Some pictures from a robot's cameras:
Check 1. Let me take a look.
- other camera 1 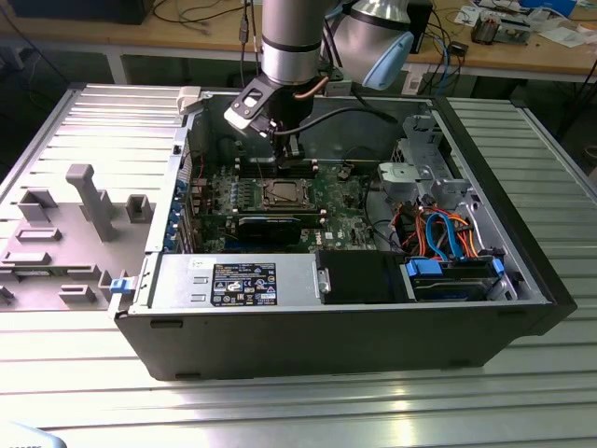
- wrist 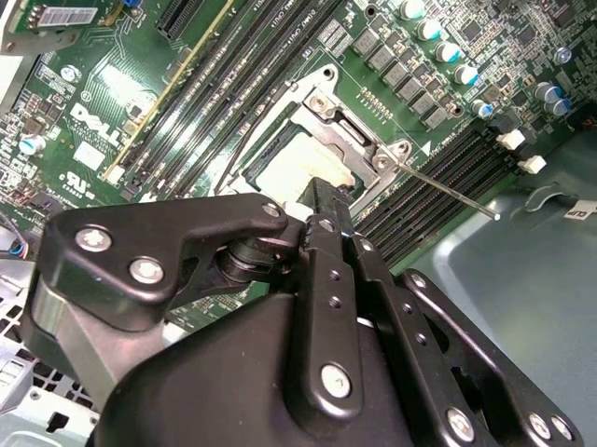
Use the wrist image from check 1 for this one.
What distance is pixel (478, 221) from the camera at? approximately 21.7 cm
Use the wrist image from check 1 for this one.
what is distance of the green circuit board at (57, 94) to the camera approximately 18.0 cm
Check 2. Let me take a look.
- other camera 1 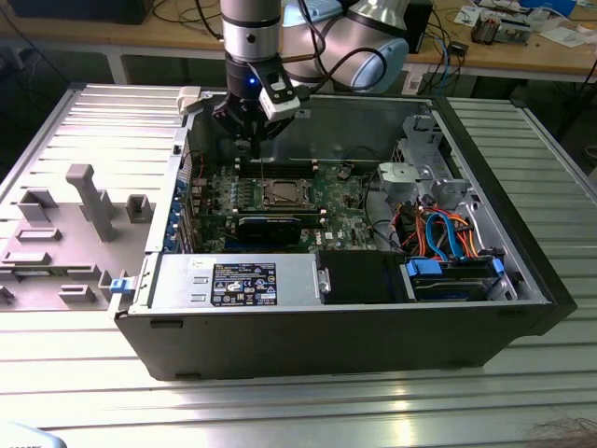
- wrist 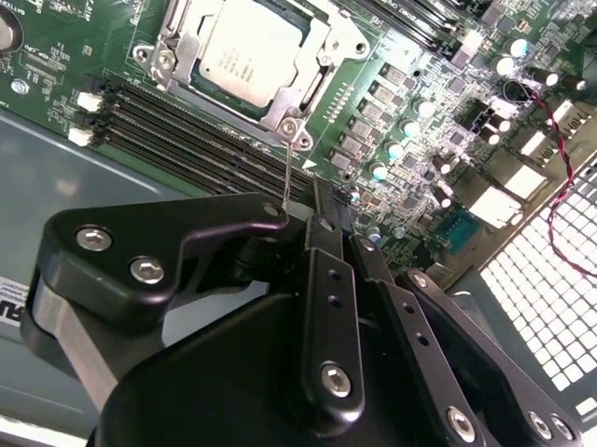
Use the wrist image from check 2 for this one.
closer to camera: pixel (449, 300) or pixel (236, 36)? pixel (449, 300)
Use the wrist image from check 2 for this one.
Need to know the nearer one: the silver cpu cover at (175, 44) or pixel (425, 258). the silver cpu cover at (175, 44)
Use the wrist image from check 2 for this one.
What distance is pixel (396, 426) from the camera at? approximately 6.8 cm
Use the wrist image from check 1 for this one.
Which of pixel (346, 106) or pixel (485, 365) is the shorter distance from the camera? pixel (485, 365)
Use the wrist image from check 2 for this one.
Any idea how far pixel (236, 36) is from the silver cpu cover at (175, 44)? approximately 3.1 cm
